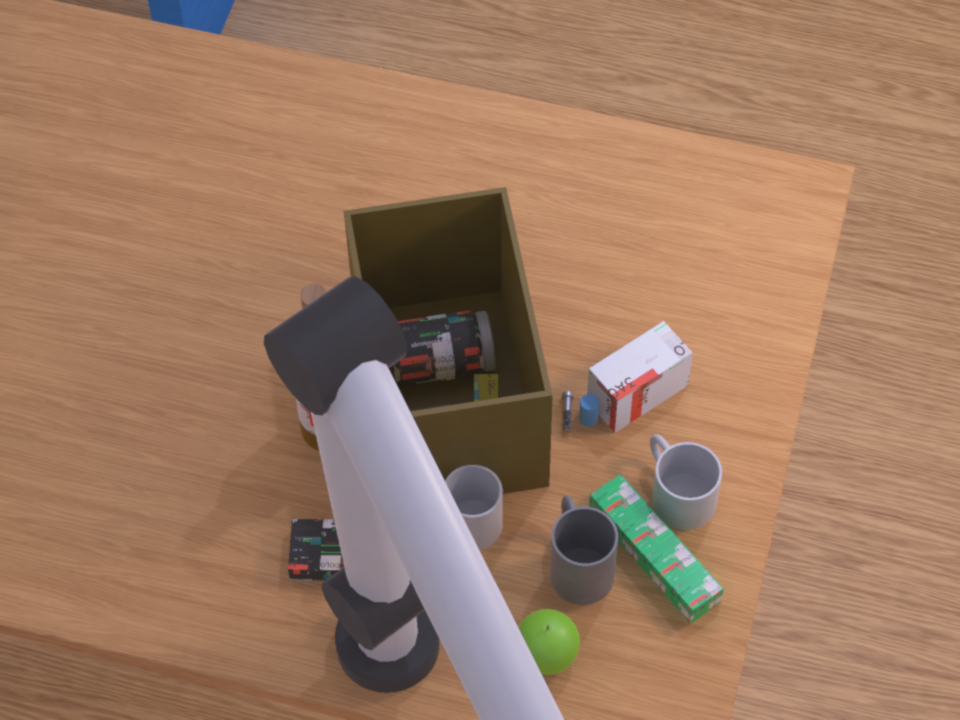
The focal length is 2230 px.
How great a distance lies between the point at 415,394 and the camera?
2.814m

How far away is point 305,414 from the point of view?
106.74 inches

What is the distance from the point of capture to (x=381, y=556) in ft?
7.802

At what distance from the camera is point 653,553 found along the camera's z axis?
265.4 cm

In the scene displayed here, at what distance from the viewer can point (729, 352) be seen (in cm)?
284.6

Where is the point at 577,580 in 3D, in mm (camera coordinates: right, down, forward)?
(114, 258, 2607)

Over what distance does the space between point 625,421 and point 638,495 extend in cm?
12.1

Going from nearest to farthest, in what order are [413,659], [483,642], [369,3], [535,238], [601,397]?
1. [483,642]
2. [413,659]
3. [601,397]
4. [535,238]
5. [369,3]

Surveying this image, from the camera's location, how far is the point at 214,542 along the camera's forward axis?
106.68 inches

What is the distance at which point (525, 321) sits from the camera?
2.659 meters

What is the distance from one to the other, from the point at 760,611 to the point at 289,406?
1.172 m

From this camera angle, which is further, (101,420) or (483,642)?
(101,420)

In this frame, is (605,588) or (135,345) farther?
(135,345)

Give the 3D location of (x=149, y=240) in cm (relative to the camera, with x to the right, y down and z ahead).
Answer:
(-43.7, -15.8, 294.6)

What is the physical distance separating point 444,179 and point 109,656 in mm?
791

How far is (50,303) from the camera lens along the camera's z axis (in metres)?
2.895

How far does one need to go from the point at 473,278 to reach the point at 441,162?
225 mm
